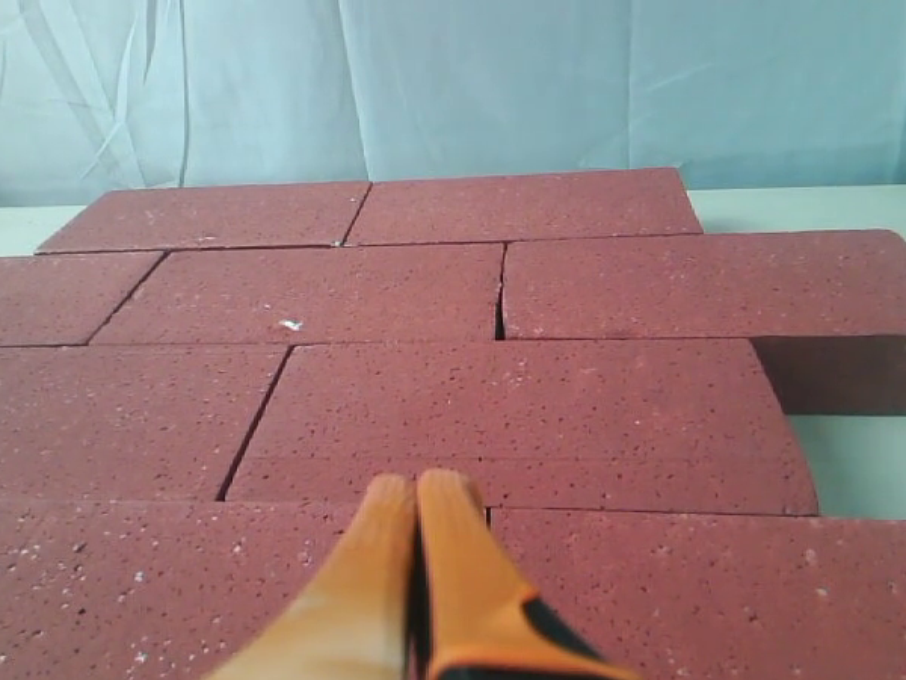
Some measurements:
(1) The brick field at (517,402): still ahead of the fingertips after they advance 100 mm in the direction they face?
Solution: Yep
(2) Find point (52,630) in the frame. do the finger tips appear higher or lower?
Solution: Higher
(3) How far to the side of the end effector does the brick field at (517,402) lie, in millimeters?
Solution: 47 right
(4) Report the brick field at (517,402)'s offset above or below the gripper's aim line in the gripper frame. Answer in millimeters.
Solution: 80 down
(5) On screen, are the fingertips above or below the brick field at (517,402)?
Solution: Below
